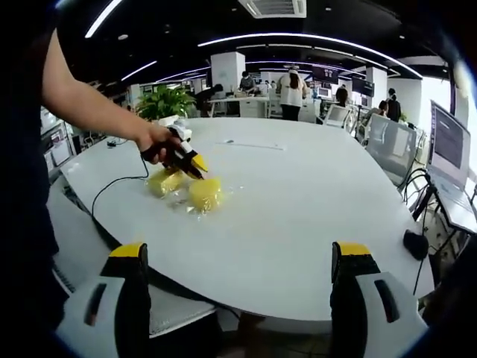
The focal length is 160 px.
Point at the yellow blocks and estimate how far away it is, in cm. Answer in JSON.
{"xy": [204, 193], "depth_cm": 34.0}
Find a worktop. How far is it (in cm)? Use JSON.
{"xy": [299, 201], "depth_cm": 34.3}
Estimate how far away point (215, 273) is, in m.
0.211
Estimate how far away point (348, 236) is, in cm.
24.1
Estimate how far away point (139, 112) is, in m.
0.750
